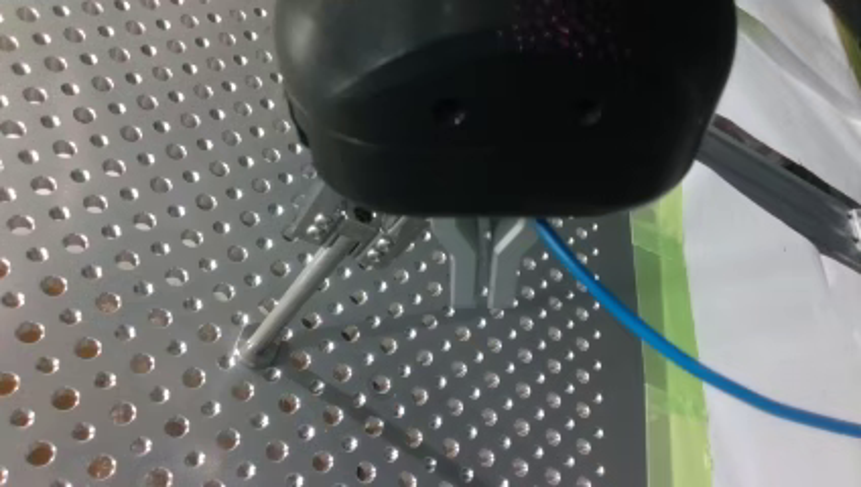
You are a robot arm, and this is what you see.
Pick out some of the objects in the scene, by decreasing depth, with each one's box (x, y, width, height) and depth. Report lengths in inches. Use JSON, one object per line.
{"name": "black metal bar", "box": [699, 116, 162, 156], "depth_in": 22.9}
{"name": "white paper sheet", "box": [684, 0, 177, 487], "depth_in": 18.7}
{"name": "green tape", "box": [632, 187, 79, 300], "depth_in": 14.5}

